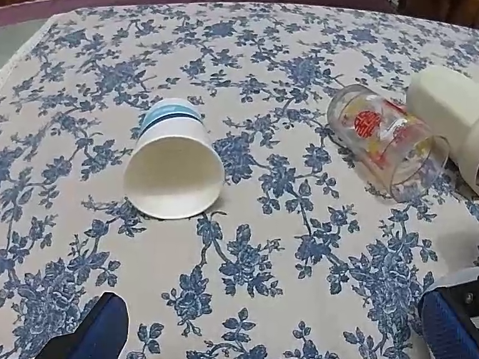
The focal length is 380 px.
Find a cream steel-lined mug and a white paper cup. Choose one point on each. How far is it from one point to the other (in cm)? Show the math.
Cream steel-lined mug: at (477, 132), depth ≈ 29.1 cm
White paper cup: at (174, 163), depth ≈ 25.7 cm
Difference across the image ≈ 24.2 cm
Depth difference = 29.1 - 25.7 = 3.4 cm
Straight-line distance = √(difference across the image² + depth difference²) = √(24.2² + 3.4²) = 24.4 cm
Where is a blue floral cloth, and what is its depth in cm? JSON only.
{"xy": [277, 263], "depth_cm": 25.9}
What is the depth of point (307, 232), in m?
0.282
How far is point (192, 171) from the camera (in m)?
0.263
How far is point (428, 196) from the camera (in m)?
0.324
